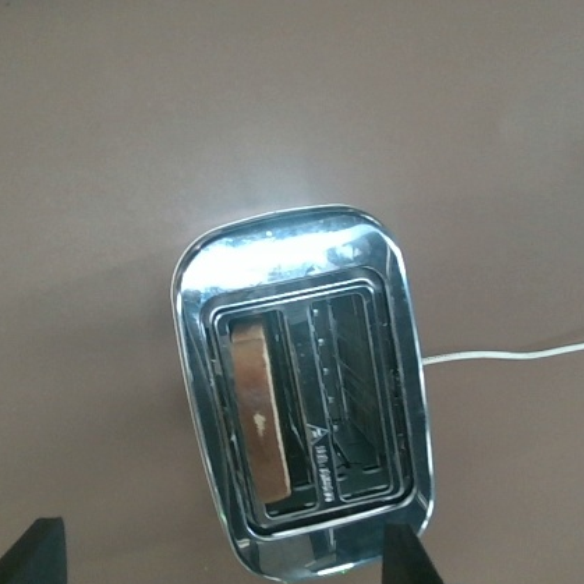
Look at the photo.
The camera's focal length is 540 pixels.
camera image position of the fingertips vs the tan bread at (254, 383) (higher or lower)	lower
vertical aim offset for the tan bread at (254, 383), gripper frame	15 mm up
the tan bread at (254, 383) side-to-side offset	6 mm right
